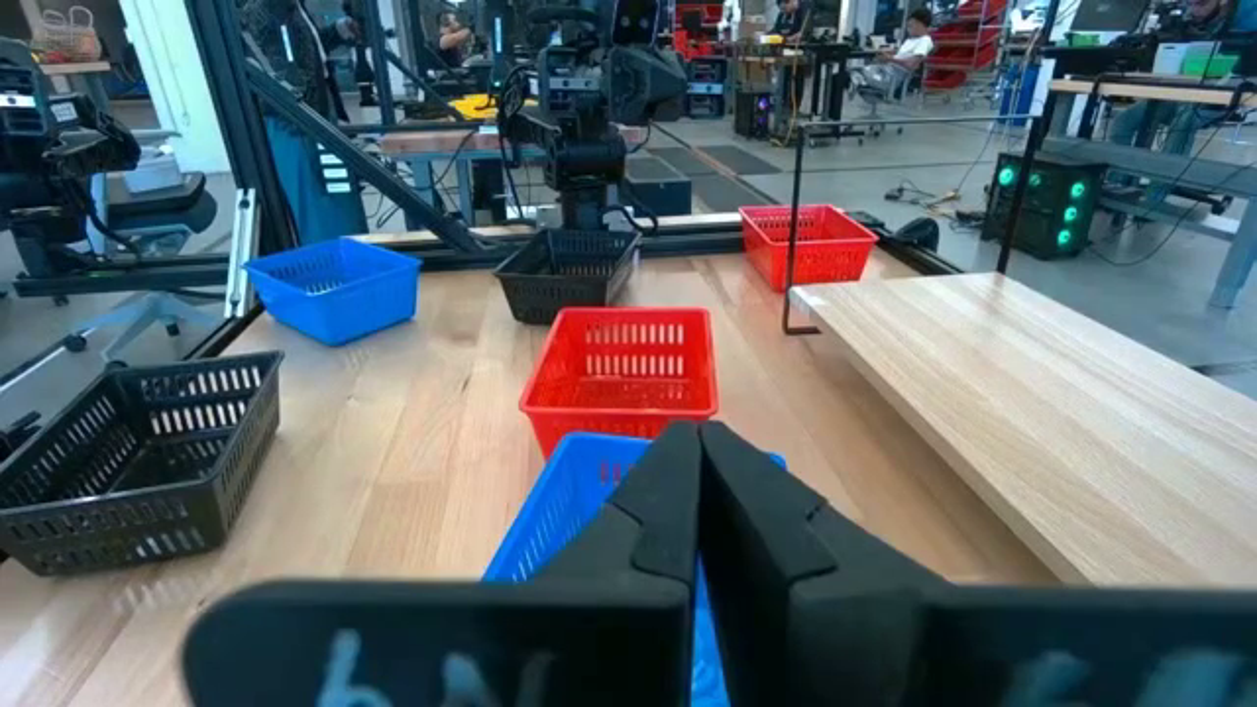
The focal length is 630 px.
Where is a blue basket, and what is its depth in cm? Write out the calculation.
Location: (338, 305)
Endpoints: (267, 308), (417, 274)
Size in the image = sqrt((417 - 267)**2 + (308 - 274)**2) = 154 px
Physical size ~ 14.1 cm
Distance from the camera = focal length * physical size / size in the image = 630 * 14.1 / 154 = 57.7 cm
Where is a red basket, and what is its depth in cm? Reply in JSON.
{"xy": [621, 380], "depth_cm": 47.9}
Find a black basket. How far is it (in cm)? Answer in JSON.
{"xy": [138, 493], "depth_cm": 29.7}
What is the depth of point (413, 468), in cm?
39.1
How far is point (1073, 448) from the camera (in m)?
0.33
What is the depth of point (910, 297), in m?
0.51
